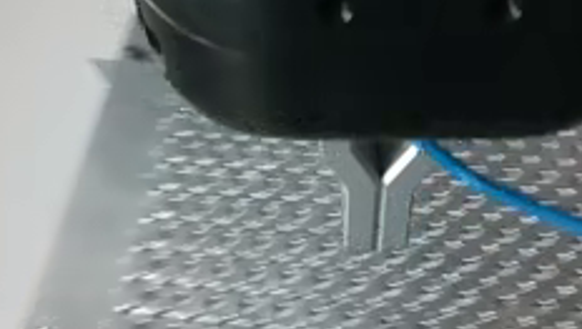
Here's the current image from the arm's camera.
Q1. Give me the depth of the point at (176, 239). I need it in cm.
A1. 46.1 centimeters

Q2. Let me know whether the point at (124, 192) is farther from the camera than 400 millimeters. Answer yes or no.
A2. yes

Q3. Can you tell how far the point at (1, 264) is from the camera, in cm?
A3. 49.6 centimeters

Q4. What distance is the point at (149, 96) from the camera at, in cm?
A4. 52.3 centimeters

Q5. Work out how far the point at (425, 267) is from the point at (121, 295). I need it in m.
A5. 0.177 meters

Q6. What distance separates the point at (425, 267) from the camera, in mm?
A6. 421 millimeters

